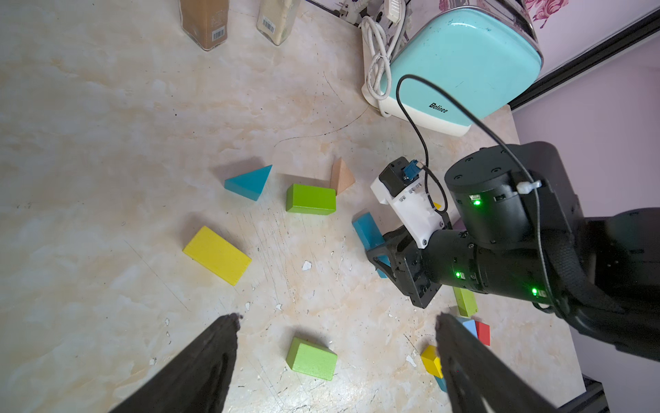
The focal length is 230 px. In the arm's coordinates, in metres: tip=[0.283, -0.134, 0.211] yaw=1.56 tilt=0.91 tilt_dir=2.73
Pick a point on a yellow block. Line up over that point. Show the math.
Yellow block: at (207, 248)
Going straight down, the gripper lands at: (255, 301)
Offset right in the image ~ -0.057 m
Offset up in the image ~ 0.047 m
Image right, in the arm's axes = (cos(yaw), sin(yaw)) = (cos(1.56), sin(1.56)) = (0.011, 1.000)
Image up, in the arm's axes = (-sin(yaw), cos(yaw)) = (-1.000, 0.011)
Move = offset right * image right + offset up * image up = -0.057 * (0.011, 1.000) + 0.047 * (-1.000, 0.011) = (-0.048, -0.056) m
Goal = tip + move = (0.283, -0.134) + (-0.048, -0.056) = (0.235, -0.190) m
Distance to move = sqrt((-0.048)**2 + (-0.056)**2) = 0.074 m
Lined up before the move (within 0.02 m)? 0.074 >= 0.02, so no
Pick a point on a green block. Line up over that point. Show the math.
Green block: at (310, 359)
Going straight down, the gripper lands at: (255, 301)
Offset right in the image ~ 0.060 m
Offset up in the image ~ -0.054 m
Image right, in the arm's axes = (cos(yaw), sin(yaw)) = (cos(1.56), sin(1.56)) = (0.011, 1.000)
Image up, in the arm's axes = (-sin(yaw), cos(yaw)) = (-1.000, 0.011)
Move = offset right * image right + offset up * image up = 0.060 * (0.011, 1.000) + (-0.054) * (-1.000, 0.011) = (0.055, 0.059) m
Goal = tip + move = (0.283, -0.134) + (0.055, 0.059) = (0.338, -0.075) m
Distance to move = sqrt(0.055**2 + 0.059**2) = 0.081 m
Lined up before the move (within 0.02 m)? 0.081 >= 0.02, so no
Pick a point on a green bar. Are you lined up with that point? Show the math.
Green bar: at (466, 302)
Going straight down, the gripper lands at: (255, 301)
Offset right in the image ~ 0.348 m
Offset up in the image ~ -0.009 m
Image right, in the arm's axes = (cos(yaw), sin(yaw)) = (cos(1.56), sin(1.56)) = (0.011, 1.000)
Image up, in the arm's axes = (-sin(yaw), cos(yaw)) = (-1.000, 0.011)
Move = offset right * image right + offset up * image up = 0.348 * (0.011, 1.000) + (-0.009) * (-1.000, 0.011) = (0.013, 0.348) m
Goal = tip + move = (0.283, -0.134) + (0.013, 0.348) = (0.296, 0.214) m
Distance to move = sqrt(0.013**2 + 0.348**2) = 0.348 m
Lined up (within 0.02 m)? 0.348 >= 0.02, so no
